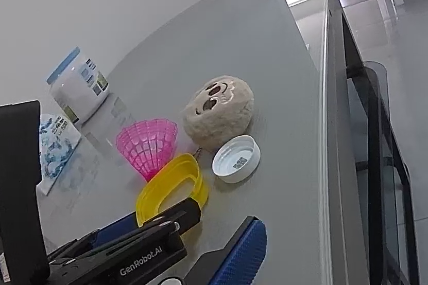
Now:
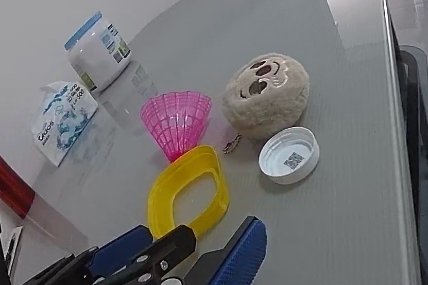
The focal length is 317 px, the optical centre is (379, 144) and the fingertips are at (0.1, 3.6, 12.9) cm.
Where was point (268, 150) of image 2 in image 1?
[220, 157]
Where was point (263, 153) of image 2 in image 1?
[216, 159]
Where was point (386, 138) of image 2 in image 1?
[315, 137]
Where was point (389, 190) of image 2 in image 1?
[314, 179]
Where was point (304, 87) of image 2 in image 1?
[247, 102]
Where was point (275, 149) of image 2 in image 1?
[226, 156]
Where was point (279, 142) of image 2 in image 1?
[229, 150]
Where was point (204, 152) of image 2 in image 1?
[182, 161]
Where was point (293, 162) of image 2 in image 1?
[240, 164]
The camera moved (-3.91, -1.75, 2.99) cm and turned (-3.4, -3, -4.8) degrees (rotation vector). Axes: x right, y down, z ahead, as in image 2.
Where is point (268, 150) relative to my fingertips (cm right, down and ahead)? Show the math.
Same point in image 1: (220, 157)
Lens distortion: too large to triangulate
Depth by eye ~ 20.3 cm
Right of the camera ~ -7.4 cm
Down from the camera ~ 0.4 cm
Offset = (right, down, depth) - fingertips = (-7.4, 0.4, 20.3) - (0.1, 3.6, 12.9) = (-7.5, -3.2, 7.4) cm
Between the fingers? no
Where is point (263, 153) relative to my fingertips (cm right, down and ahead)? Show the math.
Same point in image 1: (216, 159)
Lens distortion: too large to triangulate
Depth by eye ~ 20.2 cm
Right of the camera ~ -7.8 cm
Down from the camera ~ 0.6 cm
Offset = (right, down, depth) - fingertips = (-7.8, 0.6, 20.2) - (0.1, 3.6, 12.9) = (-7.9, -3.0, 7.3) cm
Between the fingers? no
